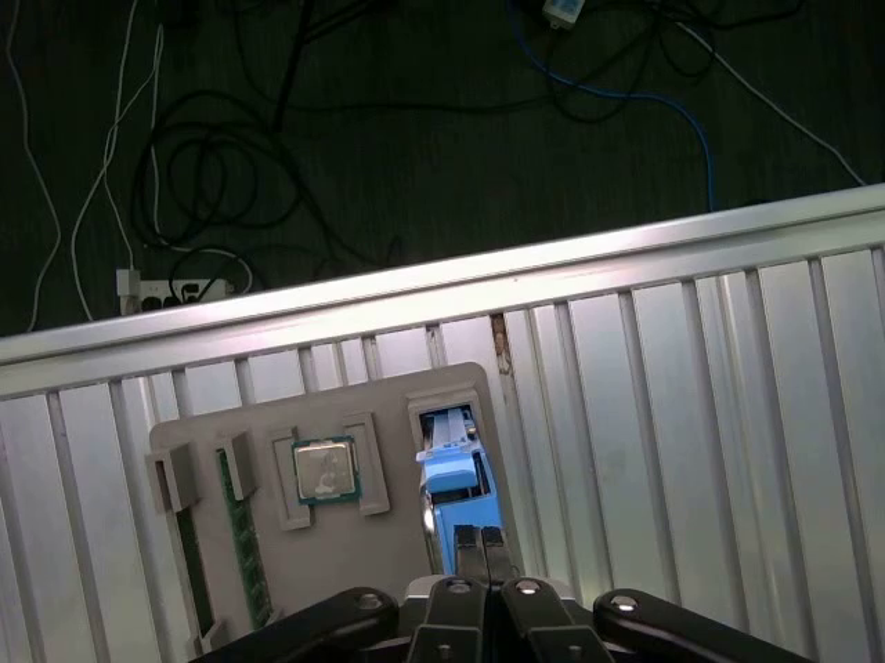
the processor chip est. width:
3.5 centimetres
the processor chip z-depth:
31.9 centimetres
